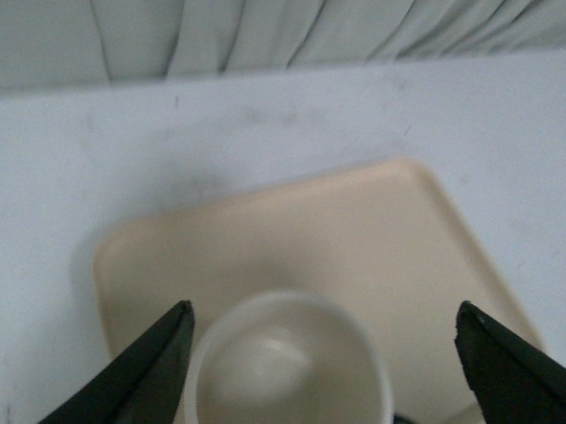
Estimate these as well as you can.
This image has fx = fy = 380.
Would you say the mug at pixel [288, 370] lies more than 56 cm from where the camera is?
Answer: No.
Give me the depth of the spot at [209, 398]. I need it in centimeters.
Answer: 22.9 cm.
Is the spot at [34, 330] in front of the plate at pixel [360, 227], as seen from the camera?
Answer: Yes.
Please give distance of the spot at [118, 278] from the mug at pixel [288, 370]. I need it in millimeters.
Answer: 130 mm.
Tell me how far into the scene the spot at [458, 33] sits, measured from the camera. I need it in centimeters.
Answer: 43.9 cm.
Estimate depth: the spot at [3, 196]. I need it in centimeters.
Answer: 27.1 cm.
